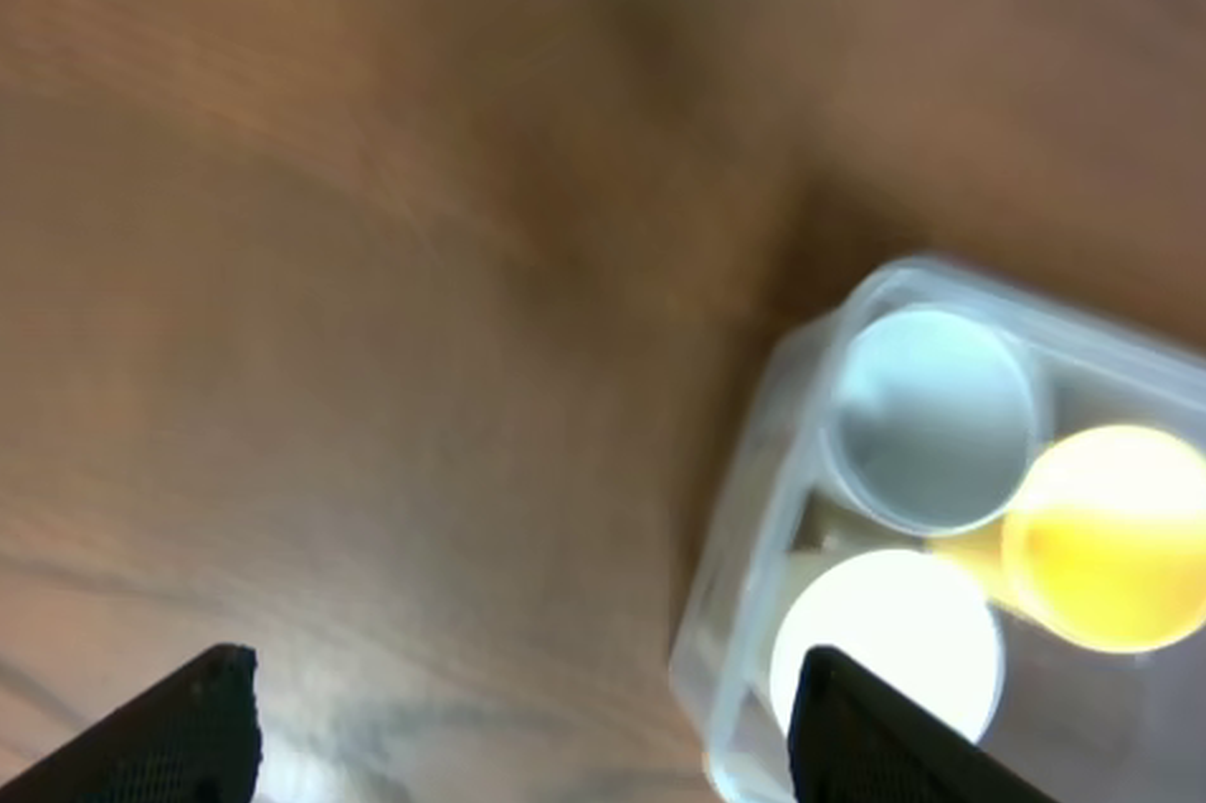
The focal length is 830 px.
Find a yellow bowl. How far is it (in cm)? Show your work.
Position in the image: (1123, 550)
Endpoints: (1074, 642), (1176, 438)
Apparent span = √((1176 − 1074)² + (642 − 438)²) = 228 px
Real span ≈ 7.8 cm
Distance = focal length × real span / apparent span = 830 × 7.8 / 228 = 28.4 cm
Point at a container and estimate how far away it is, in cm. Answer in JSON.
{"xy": [1161, 735], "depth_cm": 36.7}
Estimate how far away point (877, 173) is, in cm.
37.2
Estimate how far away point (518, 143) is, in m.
0.361
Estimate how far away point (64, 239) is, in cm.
34.3
